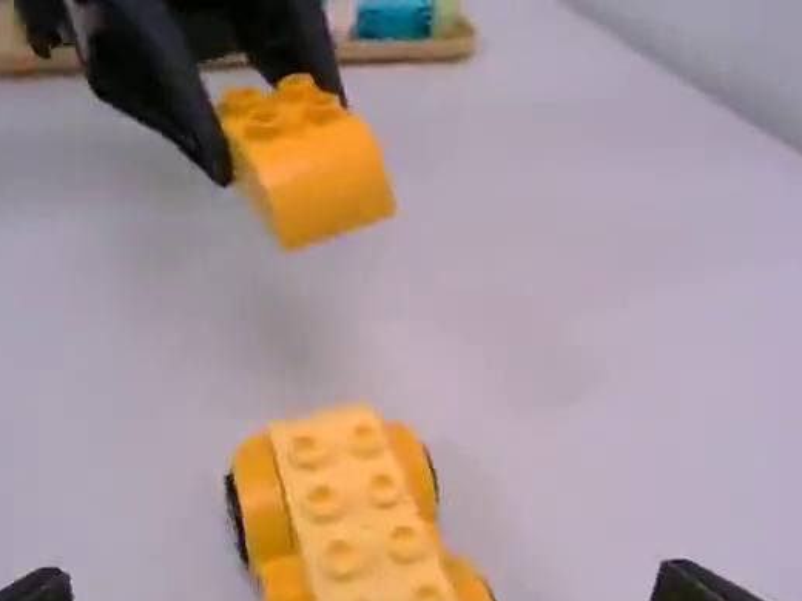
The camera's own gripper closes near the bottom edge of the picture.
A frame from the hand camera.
Q1. Find the offset of the small yellow block at [306, 157] from the fingertip point, expressed in the gripper frame.
1: left by 1.4 cm, up by 5.7 cm, forward by 8.4 cm
2: left by 1.4 cm, down by 5.7 cm, forward by 8.4 cm
A1. 1

